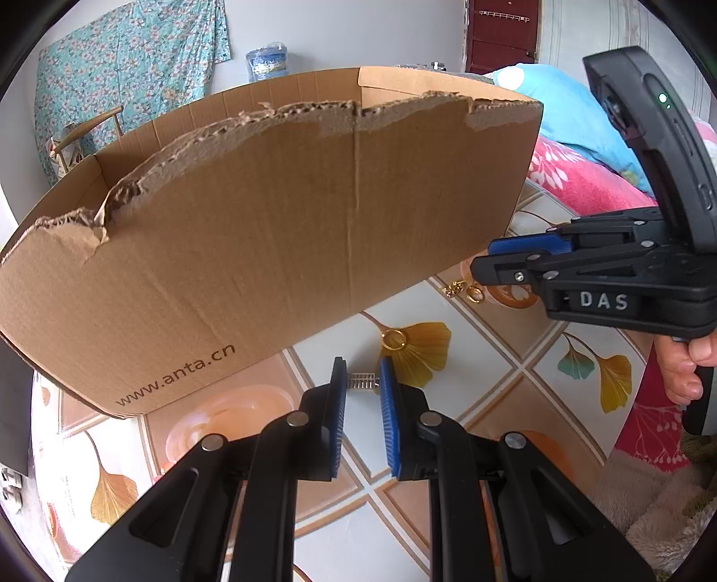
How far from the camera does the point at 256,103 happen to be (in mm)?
206

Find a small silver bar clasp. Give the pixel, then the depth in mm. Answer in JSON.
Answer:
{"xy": [364, 382], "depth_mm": 126}

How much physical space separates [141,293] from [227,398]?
0.072 meters

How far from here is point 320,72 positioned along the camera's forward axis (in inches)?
8.29

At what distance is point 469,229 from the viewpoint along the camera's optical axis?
0.503ft

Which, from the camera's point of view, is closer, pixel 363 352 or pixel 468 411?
pixel 468 411

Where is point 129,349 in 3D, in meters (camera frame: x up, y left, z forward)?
(-0.019, 0.091, 0.080)

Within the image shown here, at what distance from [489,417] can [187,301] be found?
0.447 feet

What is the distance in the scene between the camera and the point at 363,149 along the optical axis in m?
0.080

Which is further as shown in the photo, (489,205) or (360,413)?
(489,205)

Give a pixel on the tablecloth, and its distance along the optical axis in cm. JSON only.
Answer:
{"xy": [484, 358], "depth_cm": 13.1}

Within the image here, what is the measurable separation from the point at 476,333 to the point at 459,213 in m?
0.065

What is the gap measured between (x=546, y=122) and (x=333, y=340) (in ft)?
1.767

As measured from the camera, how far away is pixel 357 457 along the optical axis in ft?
0.341

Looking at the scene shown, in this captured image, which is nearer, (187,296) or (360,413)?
(187,296)

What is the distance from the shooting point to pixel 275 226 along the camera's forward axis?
0.085 meters

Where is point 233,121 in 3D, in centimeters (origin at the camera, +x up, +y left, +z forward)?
(4.5, 3.2, 5.4)

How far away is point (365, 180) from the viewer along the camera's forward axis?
0.091 metres

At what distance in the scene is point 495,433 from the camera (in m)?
0.106
